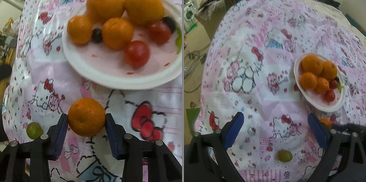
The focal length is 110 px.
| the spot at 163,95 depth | 10.3 cm |
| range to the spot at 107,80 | 11.1 cm |
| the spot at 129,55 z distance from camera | 11.1 cm |
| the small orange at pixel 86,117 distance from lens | 10.5 cm |
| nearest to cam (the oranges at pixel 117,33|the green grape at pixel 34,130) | the oranges |
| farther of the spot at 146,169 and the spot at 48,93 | the spot at 48,93 |
